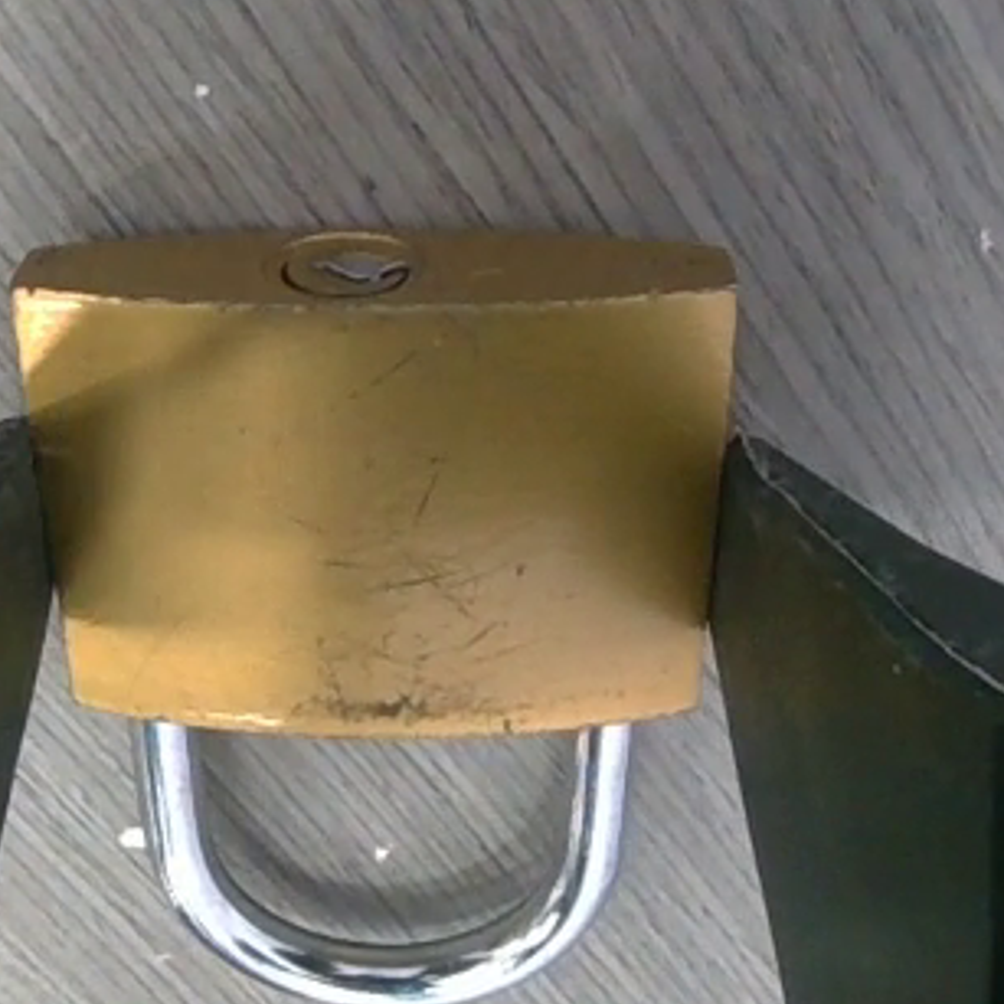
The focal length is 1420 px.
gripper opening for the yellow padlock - 65 millimetres
